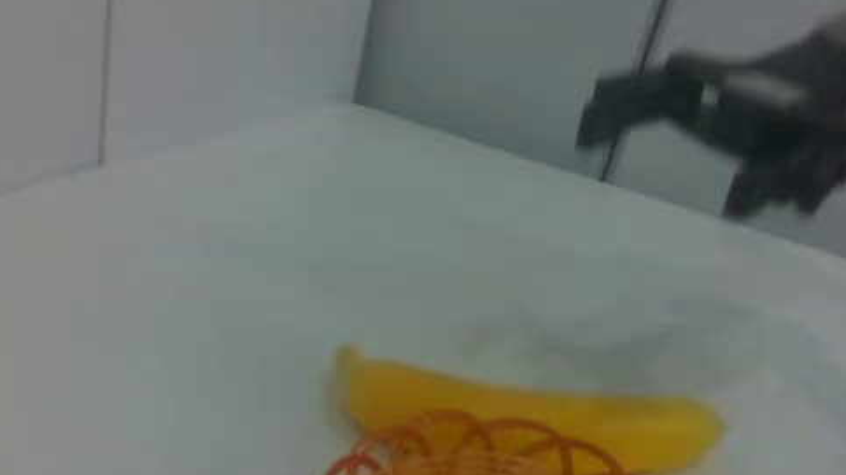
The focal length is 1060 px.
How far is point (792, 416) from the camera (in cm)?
57.0
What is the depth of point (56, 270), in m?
0.563
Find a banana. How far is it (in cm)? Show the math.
Pixel: (652, 432)
Edges: (339, 384), (713, 444)
Size in the image = √((713 - 339)² + (444 - 384)²) = 379 px
Physical size ≈ 17.5 cm
Depth = focal length × physical size / size in the image = 1060 × 17.5 / 379 = 48.9 cm
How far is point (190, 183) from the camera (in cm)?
71.6
